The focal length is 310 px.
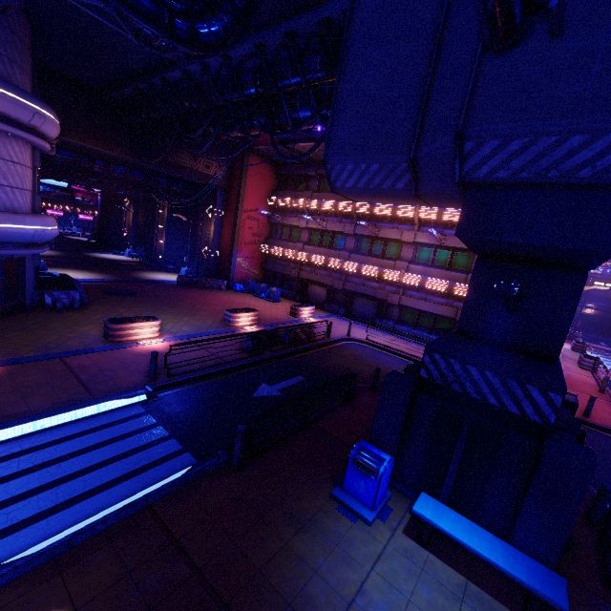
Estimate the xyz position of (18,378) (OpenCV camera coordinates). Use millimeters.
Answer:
(-8833, 2249, 9406)

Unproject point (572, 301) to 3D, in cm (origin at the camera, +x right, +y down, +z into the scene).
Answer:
(530, -9, 607)

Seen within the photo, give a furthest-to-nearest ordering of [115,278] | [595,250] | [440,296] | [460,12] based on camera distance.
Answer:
[115,278], [440,296], [460,12], [595,250]

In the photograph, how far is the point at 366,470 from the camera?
681 centimetres

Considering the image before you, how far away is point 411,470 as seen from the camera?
293 inches

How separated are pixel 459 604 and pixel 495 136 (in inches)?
328

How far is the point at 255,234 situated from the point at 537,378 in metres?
27.1

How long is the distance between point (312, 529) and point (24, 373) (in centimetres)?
1003

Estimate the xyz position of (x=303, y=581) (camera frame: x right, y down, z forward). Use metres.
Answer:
(-0.04, 4.66, 5.15)

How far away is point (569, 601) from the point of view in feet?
18.4

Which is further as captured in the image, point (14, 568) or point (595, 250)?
point (595, 250)

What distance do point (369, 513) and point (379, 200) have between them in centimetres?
911

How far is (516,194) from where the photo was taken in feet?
20.3

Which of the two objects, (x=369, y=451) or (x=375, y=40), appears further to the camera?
(x=375, y=40)

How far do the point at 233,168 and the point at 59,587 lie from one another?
29.0 meters

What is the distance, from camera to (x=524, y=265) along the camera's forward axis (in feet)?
21.4

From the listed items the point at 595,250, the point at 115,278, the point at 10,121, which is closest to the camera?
the point at 595,250

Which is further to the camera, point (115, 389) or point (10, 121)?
point (10, 121)

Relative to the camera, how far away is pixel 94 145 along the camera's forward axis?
783 inches

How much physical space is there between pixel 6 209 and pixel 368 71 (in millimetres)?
14805

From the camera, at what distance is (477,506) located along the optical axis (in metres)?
6.59

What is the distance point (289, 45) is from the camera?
1048 cm

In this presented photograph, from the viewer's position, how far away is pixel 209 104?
15242 mm
